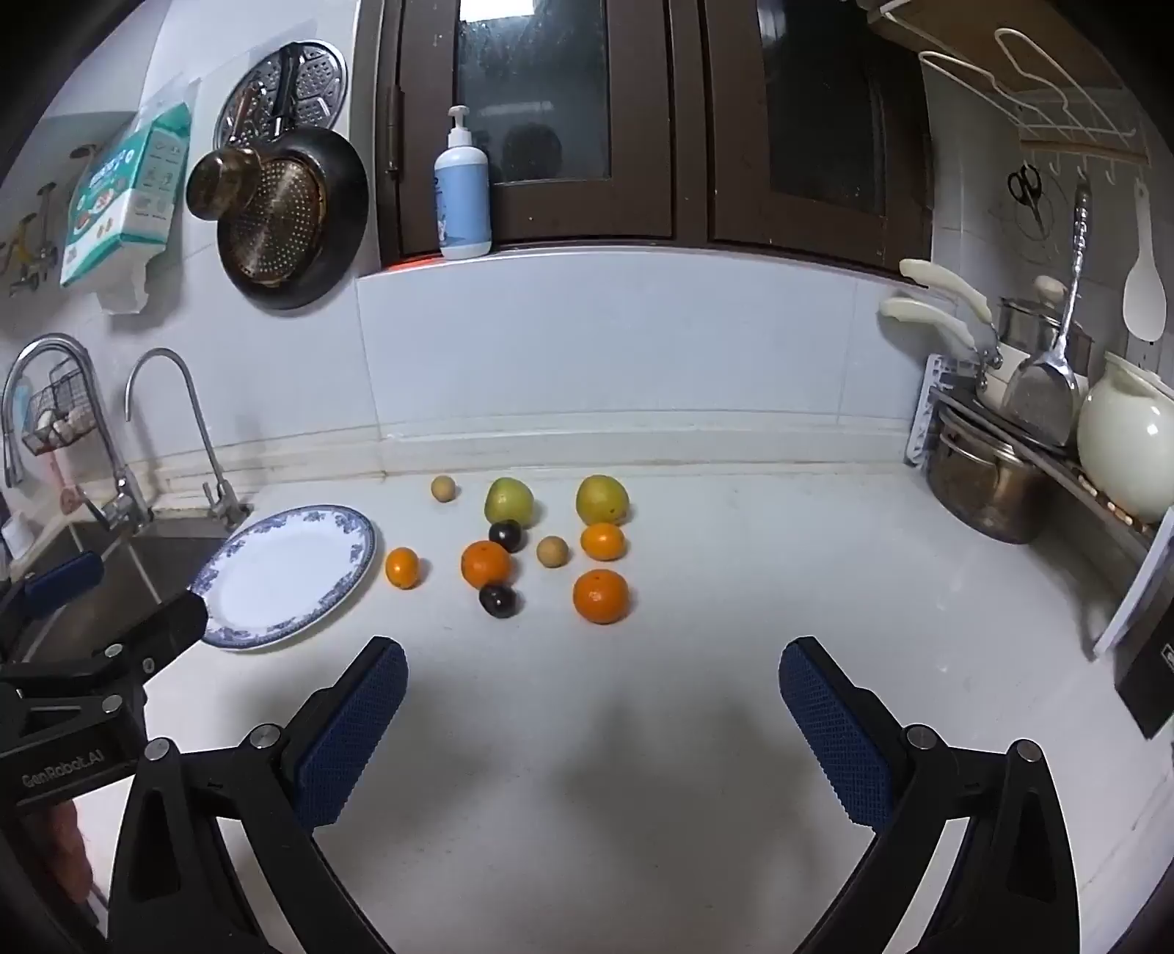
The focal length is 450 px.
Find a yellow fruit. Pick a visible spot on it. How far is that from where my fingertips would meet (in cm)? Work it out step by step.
Where the fingertips would meet: at (597, 628), depth ~ 12.9 cm
Yellow fruit: at (601, 501), depth ~ 40.1 cm
Ahead = object depth - fingertip depth = 40.1 - 12.9 = 27.2 cm
Right of the fingertips ~ 0.5 cm
Down from the fingertips ~ -3.8 cm
Distance = sqrt(ahead**2 + right**2 + down**2) = sqrt(27.2**2 + 0.5**2 + (-3.8)**2) = 27.5 cm
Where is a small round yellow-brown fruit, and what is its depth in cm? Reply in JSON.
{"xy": [552, 548], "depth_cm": 36.8}
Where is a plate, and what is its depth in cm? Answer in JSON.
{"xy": [295, 564], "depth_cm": 37.0}
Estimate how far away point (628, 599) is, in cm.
34.2
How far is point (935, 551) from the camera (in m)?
0.373
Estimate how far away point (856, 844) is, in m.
0.161
